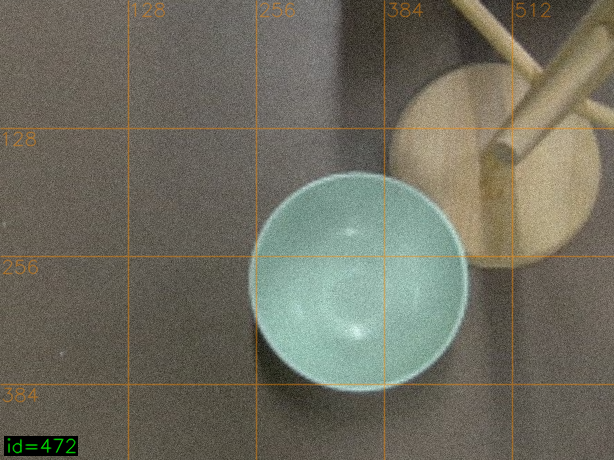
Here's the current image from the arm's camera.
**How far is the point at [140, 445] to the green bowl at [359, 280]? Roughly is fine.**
183 mm.

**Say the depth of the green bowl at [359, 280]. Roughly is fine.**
439 mm.

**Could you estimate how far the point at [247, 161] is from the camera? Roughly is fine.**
469 mm.

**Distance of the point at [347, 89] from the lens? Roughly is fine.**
477 mm.

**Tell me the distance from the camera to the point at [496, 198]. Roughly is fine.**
448 mm.

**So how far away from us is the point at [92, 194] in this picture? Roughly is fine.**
468 mm.

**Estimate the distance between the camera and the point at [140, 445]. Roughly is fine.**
435 mm.

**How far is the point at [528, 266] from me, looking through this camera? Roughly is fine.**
448 mm.

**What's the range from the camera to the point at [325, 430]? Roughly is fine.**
432 mm.

